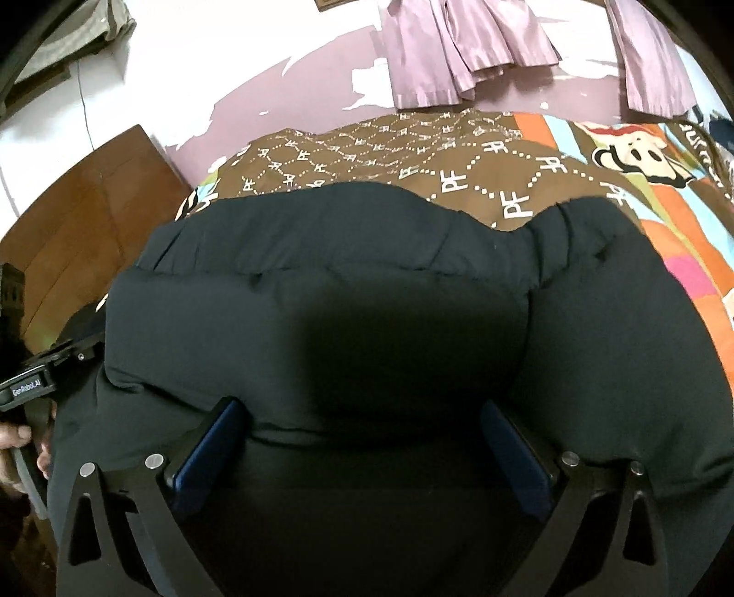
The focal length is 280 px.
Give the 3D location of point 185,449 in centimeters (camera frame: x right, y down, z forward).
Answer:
(-5.6, 4.1, 6.9)

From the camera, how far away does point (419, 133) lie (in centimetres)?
50.5

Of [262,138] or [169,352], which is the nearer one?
[169,352]

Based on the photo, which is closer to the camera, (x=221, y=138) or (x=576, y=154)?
(x=576, y=154)

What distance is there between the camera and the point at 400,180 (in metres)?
0.286

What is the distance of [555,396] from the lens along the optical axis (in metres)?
0.082

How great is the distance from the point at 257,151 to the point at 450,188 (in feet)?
1.776

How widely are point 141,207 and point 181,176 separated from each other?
0.305m

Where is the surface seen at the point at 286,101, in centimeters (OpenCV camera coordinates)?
(-25.1, -71.3, 69.9)

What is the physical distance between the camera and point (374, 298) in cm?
10.4

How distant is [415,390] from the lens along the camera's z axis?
0.100m

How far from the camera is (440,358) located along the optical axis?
99 millimetres

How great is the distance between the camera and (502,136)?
257 millimetres

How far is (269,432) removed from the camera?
10.4cm

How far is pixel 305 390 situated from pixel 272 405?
16mm

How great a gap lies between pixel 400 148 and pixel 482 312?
1.656ft

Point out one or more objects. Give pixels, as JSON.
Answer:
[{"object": "black padded jacket", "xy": [344, 285]}, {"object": "wooden headboard", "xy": [83, 239]}]

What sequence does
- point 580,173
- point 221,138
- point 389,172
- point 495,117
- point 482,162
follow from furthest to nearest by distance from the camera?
point 221,138
point 495,117
point 389,172
point 482,162
point 580,173
